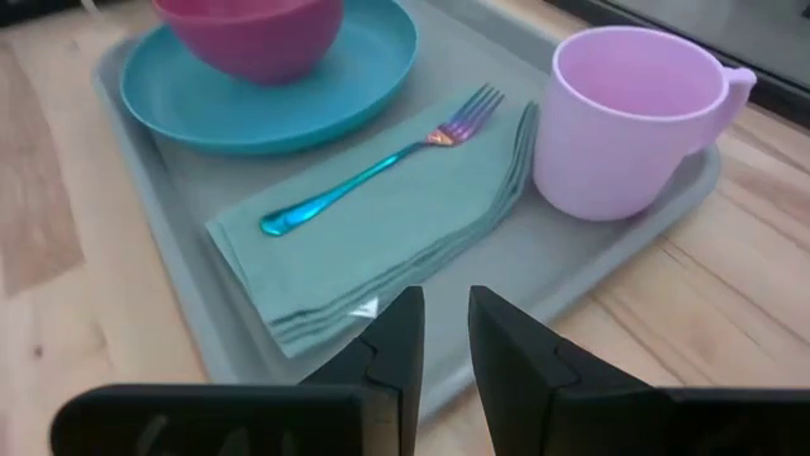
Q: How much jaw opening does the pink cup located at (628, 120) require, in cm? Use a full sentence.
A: The true width of the pink cup located at (628, 120) is 8.4 cm.
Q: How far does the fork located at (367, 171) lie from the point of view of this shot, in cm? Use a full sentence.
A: The fork located at (367, 171) appears at a camera distance of 29.9 cm.
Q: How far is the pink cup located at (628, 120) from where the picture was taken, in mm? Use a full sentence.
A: Along the camera's viewing axis, the pink cup located at (628, 120) is 197 mm out.
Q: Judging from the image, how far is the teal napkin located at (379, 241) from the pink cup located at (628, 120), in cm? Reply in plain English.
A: Straight-line distance, the teal napkin located at (379, 241) to the pink cup located at (628, 120): 15.6 cm.
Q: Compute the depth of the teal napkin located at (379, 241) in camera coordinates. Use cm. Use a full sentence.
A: Seen from the camera, the teal napkin located at (379, 241) lies at a depth of 26.9 cm.
